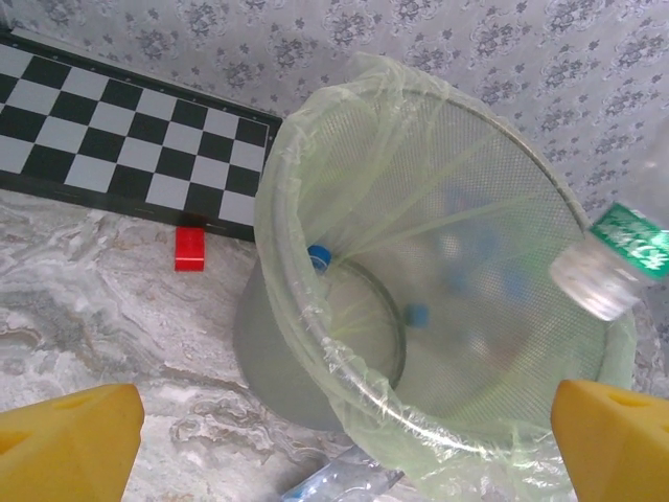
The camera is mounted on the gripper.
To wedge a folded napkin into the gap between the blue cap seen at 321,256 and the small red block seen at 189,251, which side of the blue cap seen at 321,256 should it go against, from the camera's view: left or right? left
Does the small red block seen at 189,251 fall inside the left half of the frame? yes
